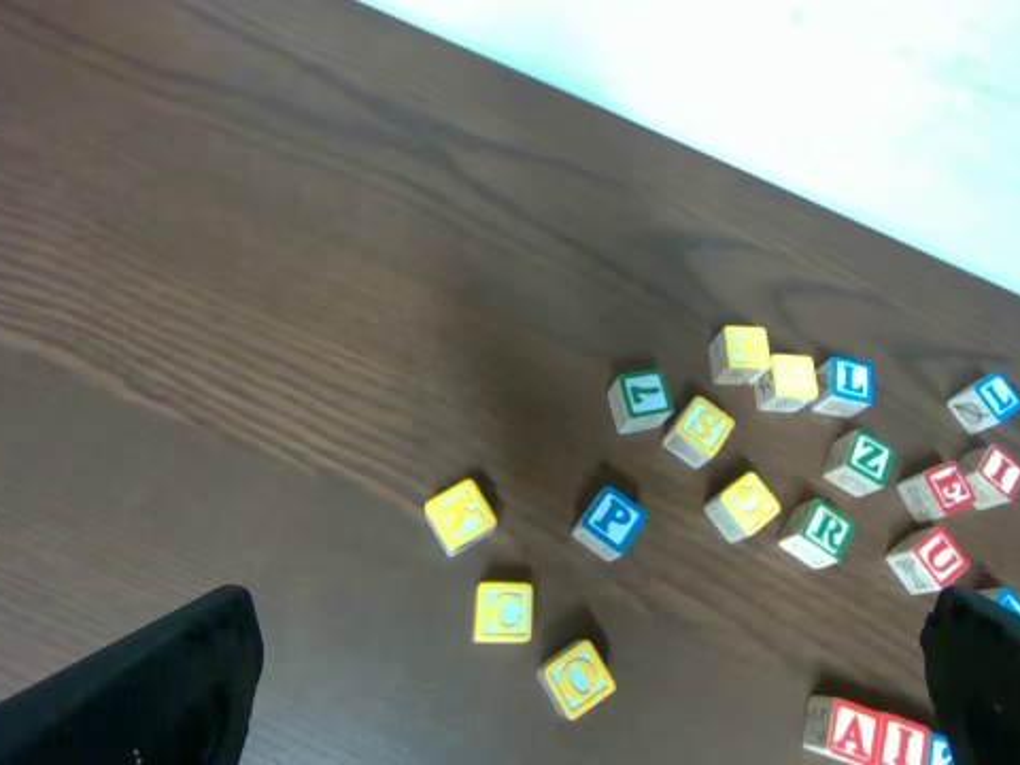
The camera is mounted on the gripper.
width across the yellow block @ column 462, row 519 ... 0.032 metres
